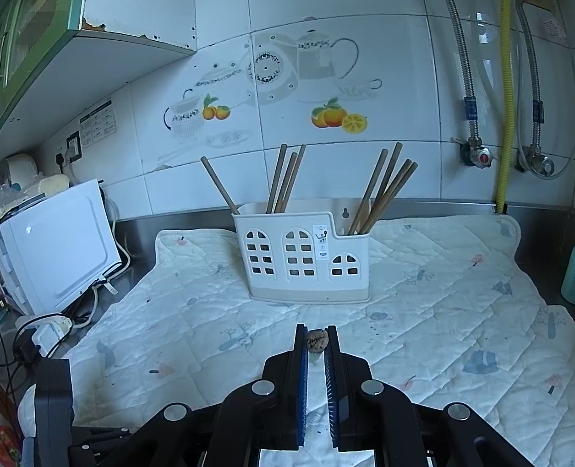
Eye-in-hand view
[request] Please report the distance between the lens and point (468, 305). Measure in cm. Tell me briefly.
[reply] Relative to the camera, point (468, 305) sits at a depth of 33.7 centimeters.
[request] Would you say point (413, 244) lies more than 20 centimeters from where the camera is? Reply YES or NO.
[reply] YES.
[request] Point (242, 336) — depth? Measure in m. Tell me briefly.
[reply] The z-distance from the camera to point (242, 336) is 0.361 meters.
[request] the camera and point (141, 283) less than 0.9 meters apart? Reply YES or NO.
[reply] YES.
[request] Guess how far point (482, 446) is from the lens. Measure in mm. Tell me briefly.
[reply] Point (482, 446) is at a depth of 41 millimeters.
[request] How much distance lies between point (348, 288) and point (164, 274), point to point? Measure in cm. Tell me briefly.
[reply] Going straight from point (348, 288) to point (164, 274) covers 40.9 centimeters.
